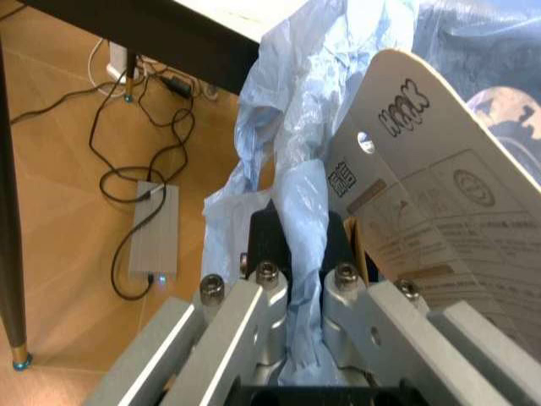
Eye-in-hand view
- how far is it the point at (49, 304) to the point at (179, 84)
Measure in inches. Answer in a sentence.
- The distance of the point at (49, 304) from the point at (179, 84) is about 32.1 inches.
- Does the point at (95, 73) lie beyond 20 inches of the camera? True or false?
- true
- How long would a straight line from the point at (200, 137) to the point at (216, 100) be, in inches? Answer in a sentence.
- The point at (216, 100) lies at a distance from the point at (200, 137) of about 8.6 inches.
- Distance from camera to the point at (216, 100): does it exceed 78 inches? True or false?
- false
